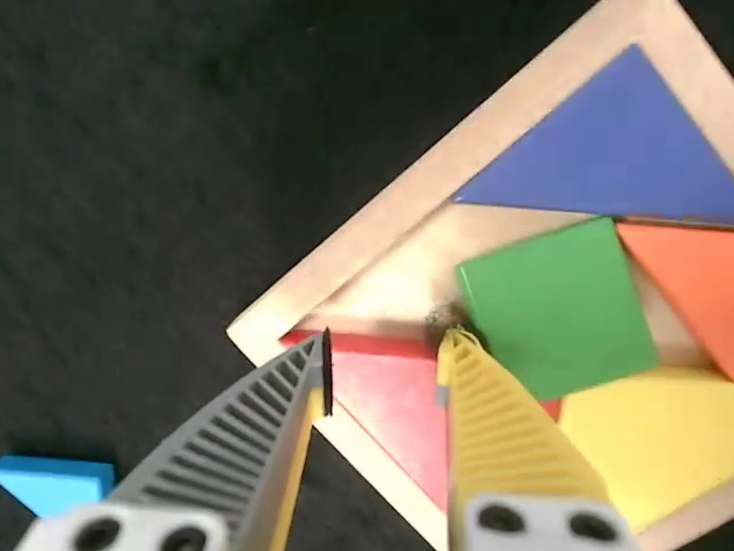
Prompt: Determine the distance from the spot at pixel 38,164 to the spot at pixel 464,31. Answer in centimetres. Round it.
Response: approximately 10 centimetres

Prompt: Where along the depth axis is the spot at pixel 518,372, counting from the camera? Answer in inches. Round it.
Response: approximately 5 inches

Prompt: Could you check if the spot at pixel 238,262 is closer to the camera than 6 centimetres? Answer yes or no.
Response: no

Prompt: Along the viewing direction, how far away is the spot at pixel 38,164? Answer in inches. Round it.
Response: approximately 5 inches

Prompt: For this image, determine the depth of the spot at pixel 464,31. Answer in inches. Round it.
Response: approximately 4 inches

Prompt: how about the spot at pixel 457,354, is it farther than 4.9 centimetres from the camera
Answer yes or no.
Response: yes

